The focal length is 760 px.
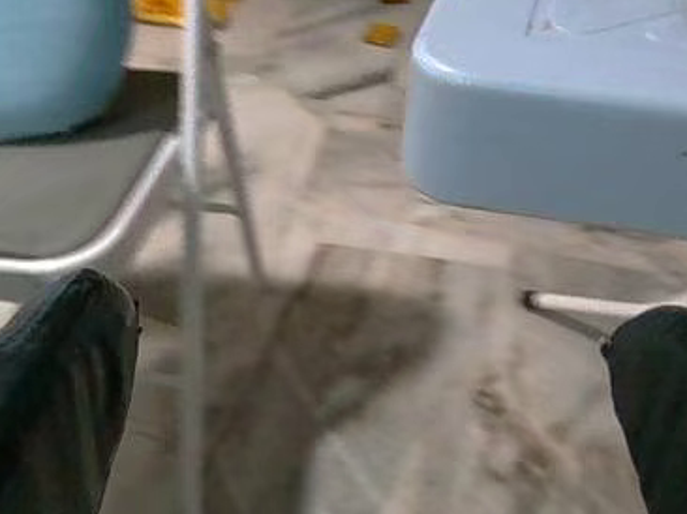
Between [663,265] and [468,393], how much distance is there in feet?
1.345

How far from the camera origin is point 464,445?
3.135ft

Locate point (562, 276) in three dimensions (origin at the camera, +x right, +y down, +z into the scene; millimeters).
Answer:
(333, 32, 1180)

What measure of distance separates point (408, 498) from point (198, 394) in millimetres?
285

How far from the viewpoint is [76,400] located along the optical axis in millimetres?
77

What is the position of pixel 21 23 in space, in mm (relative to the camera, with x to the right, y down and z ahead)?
(-295, -213, 702)

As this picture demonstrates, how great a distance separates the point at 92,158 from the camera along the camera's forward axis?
719 mm

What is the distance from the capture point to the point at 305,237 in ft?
4.083

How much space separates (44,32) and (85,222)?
194mm

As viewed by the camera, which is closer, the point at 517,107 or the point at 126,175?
the point at 517,107

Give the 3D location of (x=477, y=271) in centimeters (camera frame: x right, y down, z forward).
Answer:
(20.6, 2.3, 118.7)

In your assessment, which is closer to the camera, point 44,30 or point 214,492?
point 44,30

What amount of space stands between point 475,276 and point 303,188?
0.347 metres

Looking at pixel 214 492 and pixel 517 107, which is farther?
pixel 214 492

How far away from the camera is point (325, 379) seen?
1030 millimetres

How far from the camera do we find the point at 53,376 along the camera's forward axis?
0.073 metres

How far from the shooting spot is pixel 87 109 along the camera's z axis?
0.748 metres

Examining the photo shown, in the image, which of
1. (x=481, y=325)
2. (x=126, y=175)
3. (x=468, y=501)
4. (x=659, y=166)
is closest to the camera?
(x=659, y=166)

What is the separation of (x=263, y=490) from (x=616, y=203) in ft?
2.582

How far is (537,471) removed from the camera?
930 millimetres

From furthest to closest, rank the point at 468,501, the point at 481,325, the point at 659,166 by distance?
1. the point at 481,325
2. the point at 468,501
3. the point at 659,166

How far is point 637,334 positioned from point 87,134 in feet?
2.398

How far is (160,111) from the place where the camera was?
788mm
